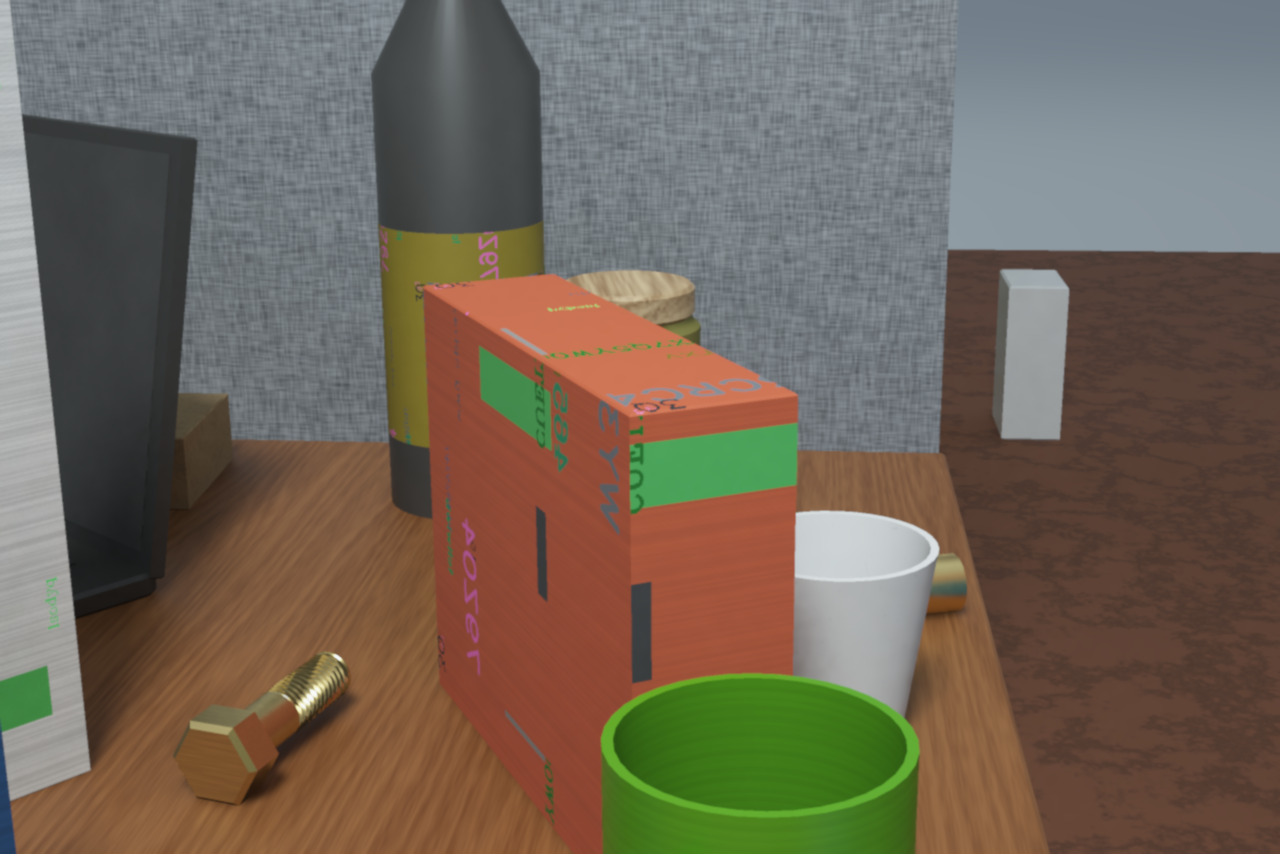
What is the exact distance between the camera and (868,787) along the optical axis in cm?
46.8

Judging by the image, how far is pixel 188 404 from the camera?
1.01 m

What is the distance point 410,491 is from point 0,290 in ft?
1.20

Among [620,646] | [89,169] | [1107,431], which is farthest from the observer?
[1107,431]

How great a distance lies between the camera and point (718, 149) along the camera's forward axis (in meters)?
1.17

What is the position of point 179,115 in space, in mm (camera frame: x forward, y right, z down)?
(1194, -315, -213)

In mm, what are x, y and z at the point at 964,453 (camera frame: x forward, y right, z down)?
(3197, 595, 49)

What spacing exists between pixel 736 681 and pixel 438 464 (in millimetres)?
248

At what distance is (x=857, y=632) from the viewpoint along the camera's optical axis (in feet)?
2.10

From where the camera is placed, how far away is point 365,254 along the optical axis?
1.21 meters

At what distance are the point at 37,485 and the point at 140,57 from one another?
63.9 centimetres

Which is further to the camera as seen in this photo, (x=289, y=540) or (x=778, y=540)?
(x=289, y=540)

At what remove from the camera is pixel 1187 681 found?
2240mm

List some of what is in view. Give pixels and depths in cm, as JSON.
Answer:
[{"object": "bolt", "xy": [251, 735], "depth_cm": 63.1}]

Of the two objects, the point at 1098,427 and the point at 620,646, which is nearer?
the point at 620,646

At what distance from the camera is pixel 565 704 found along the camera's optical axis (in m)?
0.59

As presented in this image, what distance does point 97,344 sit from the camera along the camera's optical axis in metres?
0.85
